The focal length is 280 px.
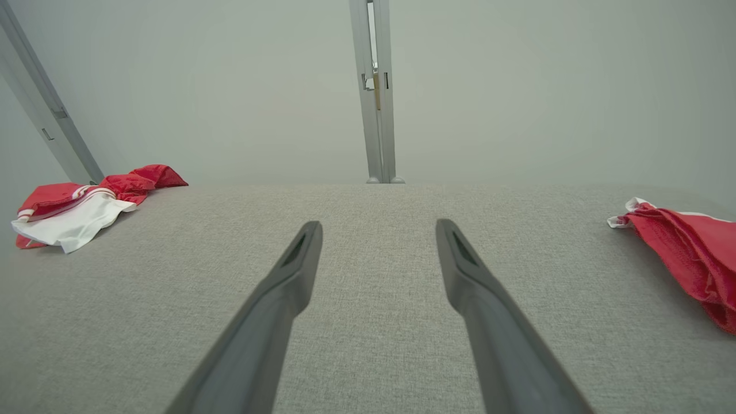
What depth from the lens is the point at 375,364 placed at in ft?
0.682

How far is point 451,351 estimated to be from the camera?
0.211 metres

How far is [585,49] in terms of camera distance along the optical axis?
0.555m

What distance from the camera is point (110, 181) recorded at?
48.2 cm

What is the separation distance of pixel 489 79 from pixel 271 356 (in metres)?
0.695

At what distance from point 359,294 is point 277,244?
0.128 meters

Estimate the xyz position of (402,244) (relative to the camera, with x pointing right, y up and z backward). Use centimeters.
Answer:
(3.8, -4.3, -31.5)

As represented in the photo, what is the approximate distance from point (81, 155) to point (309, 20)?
91.5cm

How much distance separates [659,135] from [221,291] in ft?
2.923

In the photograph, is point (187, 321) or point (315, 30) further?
point (315, 30)

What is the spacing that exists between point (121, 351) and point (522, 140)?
0.775 meters

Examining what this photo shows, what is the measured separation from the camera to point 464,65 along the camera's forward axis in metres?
0.612

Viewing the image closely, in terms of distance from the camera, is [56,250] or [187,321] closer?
[187,321]

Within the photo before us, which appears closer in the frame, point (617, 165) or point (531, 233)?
point (531, 233)

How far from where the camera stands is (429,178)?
2.499 feet

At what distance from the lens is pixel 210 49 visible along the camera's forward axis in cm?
69.1

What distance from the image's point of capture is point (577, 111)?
2.014 feet

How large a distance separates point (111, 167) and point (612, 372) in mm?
1334

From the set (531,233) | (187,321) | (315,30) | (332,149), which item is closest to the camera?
(187,321)

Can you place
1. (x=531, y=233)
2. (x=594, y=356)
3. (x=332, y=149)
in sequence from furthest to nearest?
(x=332, y=149) > (x=531, y=233) > (x=594, y=356)

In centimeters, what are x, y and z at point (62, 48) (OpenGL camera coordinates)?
(-87.6, 45.0, -75.5)

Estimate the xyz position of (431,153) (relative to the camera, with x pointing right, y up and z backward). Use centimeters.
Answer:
(16.3, 13.4, -72.6)

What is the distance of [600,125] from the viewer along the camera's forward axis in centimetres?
61.8
